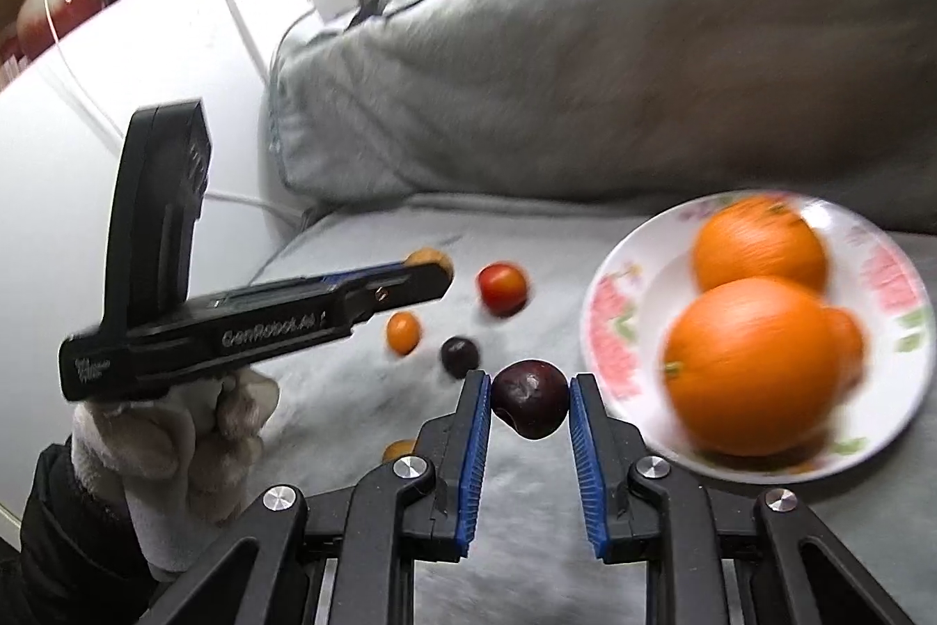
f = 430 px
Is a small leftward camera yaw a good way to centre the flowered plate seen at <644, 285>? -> no
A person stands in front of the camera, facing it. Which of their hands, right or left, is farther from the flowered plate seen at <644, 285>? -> right
